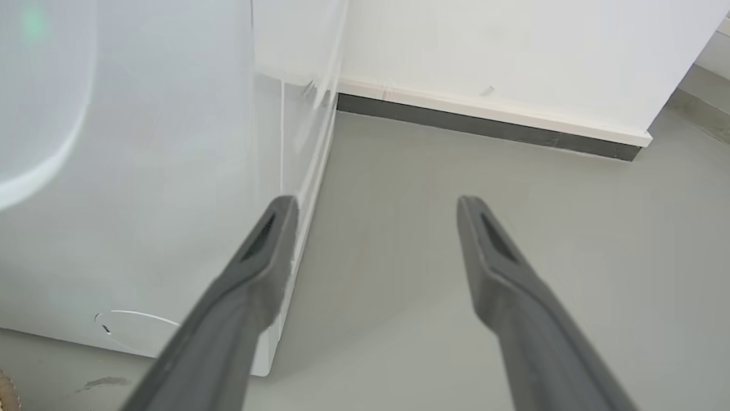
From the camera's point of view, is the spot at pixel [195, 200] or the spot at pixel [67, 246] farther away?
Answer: The spot at pixel [67, 246]
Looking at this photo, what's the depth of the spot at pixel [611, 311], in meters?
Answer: 0.61 metres
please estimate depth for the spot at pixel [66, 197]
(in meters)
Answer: 0.27 metres
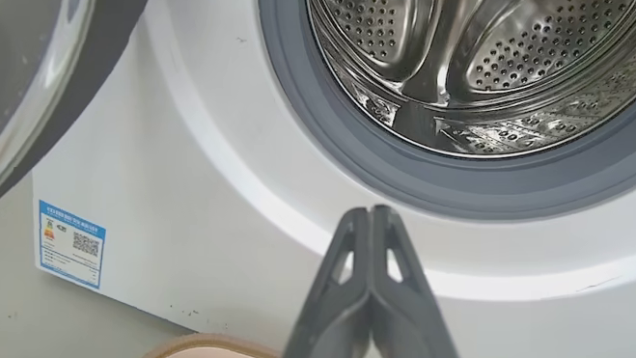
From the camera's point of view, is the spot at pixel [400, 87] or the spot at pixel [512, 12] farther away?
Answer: The spot at pixel [400, 87]
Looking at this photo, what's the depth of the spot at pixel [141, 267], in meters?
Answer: 0.52 metres
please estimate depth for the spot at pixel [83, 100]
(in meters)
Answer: 0.31 metres
